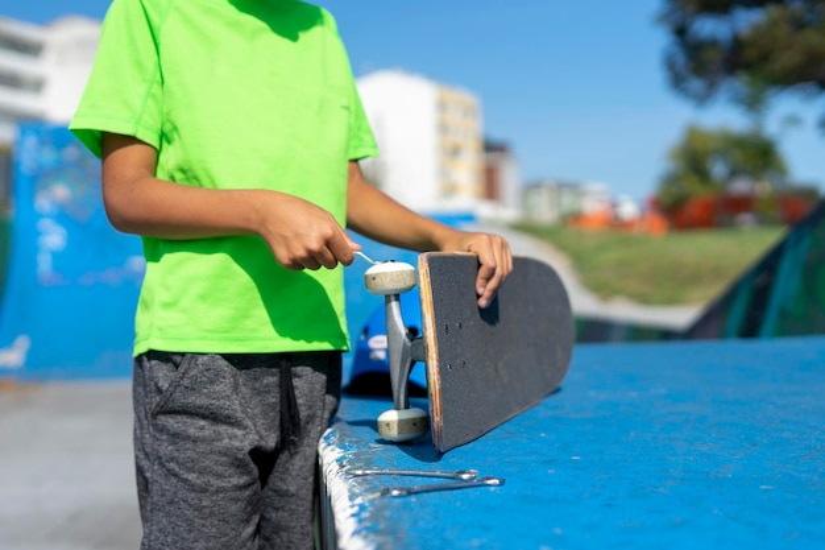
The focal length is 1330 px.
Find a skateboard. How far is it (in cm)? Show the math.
Pixel: (475, 347)
Edges: (380, 421), (559, 281)
Size in pixels = √((559 − 380)² + (421 − 281)²) = 227 px
Physical size ≈ 28.4 cm
Distance = focal length × physical size ÷ size in pixels = 1330 × 28.4 ÷ 227 = 166.4 cm
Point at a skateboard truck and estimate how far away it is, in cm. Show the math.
Pixel: (398, 351)
Edges: (390, 261), (406, 439)
Size in pixels = √((406 − 390)² + (439 − 261)²) = 179 px
Physical size ≈ 21.1 cm
Distance = focal length × physical size ÷ size in pixels = 1330 × 21.1 ÷ 179 = 156.8 cm
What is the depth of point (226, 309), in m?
1.599
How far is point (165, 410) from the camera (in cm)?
157.4
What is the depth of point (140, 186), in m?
1.576
